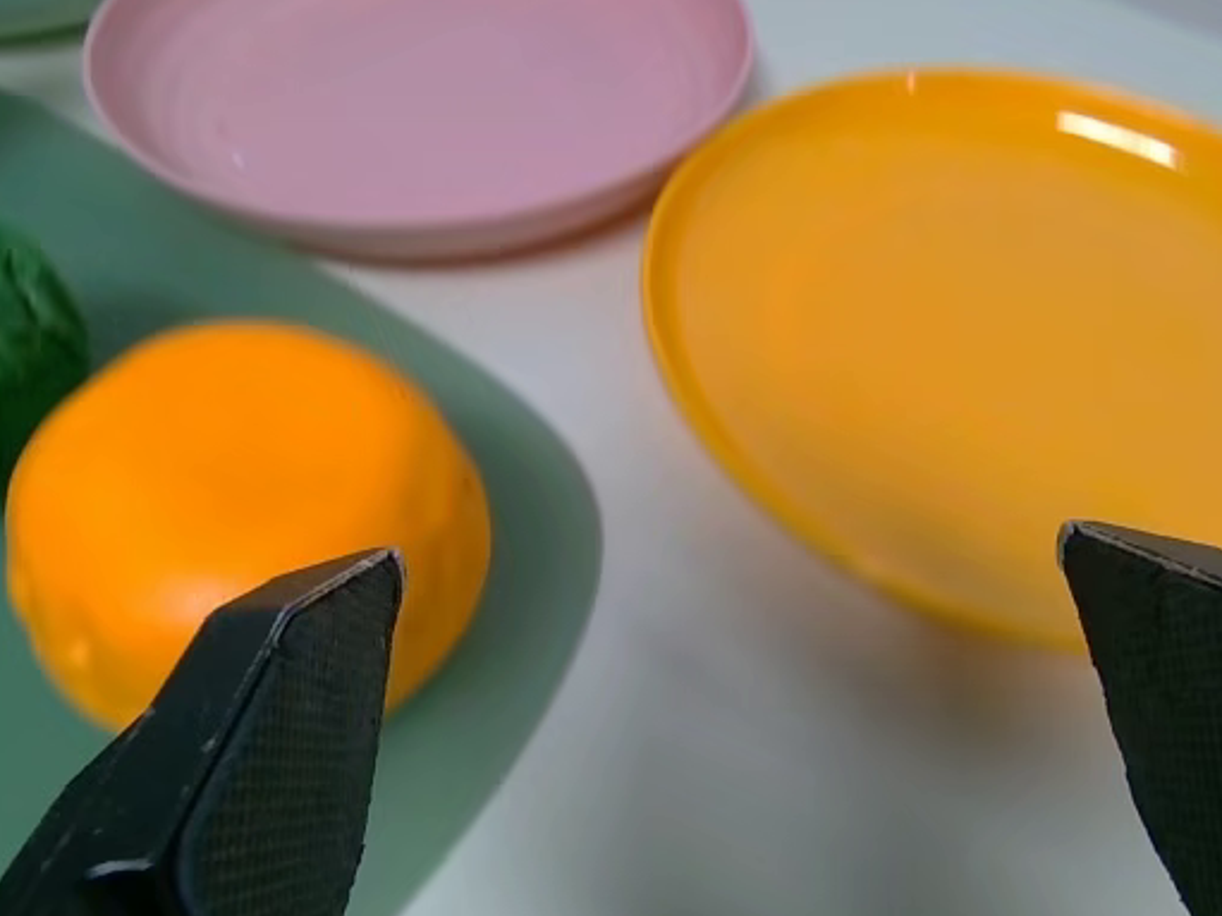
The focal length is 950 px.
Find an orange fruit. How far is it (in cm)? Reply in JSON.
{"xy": [235, 455], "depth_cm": 14.1}
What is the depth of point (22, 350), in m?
0.176
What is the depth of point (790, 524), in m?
0.204
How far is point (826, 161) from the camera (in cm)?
28.5
